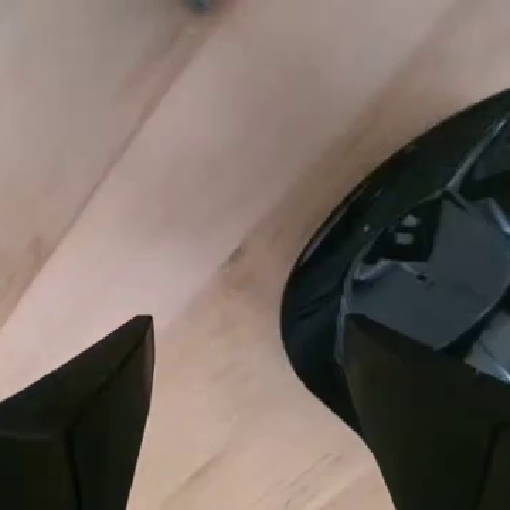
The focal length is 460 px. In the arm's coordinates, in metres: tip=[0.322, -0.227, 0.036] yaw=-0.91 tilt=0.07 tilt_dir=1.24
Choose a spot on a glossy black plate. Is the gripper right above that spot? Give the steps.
Glossy black plate: pixel (469, 276)
Going straight down, the gripper lands at: (247, 280)
Offset right in the picture ≈ 0.064 m
Offset up in the picture ≈ 0.007 m
Picture right, in the arm's axes = (cos(yaw), sin(yaw)) = (cos(-0.91), sin(-0.91)) = (0.614, -0.790)
Picture up, in the arm's axes = (-sin(yaw), cos(yaw)) = (0.790, 0.614)
Move = offset right × picture right + offset up × picture up = 0.064 × (0.614, -0.790) + 0.007 × (0.790, 0.614) = (0.045, -0.046) m
New position = tip + move = (0.322, -0.227) + (0.045, -0.046) = (0.367, -0.273) m
Distance to move = √(0.045² + (-0.046)²) = 0.064 m
Lined up (within 0.02 m)? 0.064 ≥ 0.02, so no
